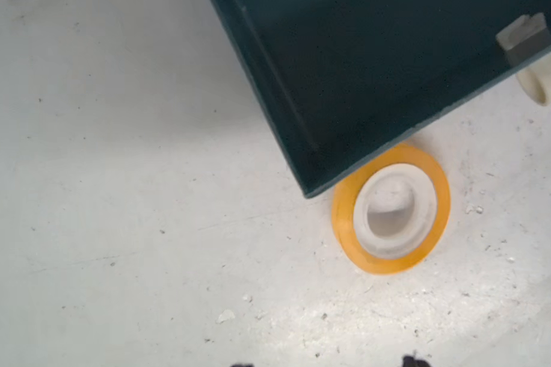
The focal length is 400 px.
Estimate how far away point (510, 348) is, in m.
0.196
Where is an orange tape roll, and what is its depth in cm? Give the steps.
Location: (388, 240)
Edges: (341, 244), (446, 179)
Size in the image = sqrt((446 - 341)^2 + (244 - 179)^2) = 123 px
Physical size: about 5.5 cm
Distance from the camera = focal length * physical size / size in the image = 400 * 5.5 / 123 = 17.9 cm
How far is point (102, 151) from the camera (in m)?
0.179
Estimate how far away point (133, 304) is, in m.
0.190
